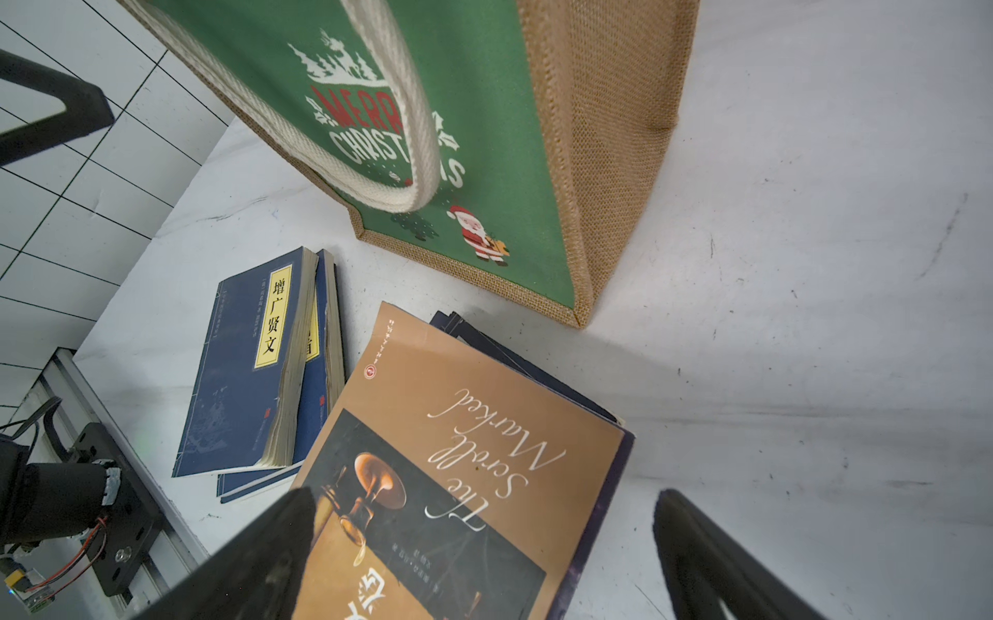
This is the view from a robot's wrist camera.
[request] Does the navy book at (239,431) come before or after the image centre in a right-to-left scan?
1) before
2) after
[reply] 2)
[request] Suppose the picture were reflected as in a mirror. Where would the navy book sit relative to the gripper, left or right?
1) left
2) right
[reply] 2)
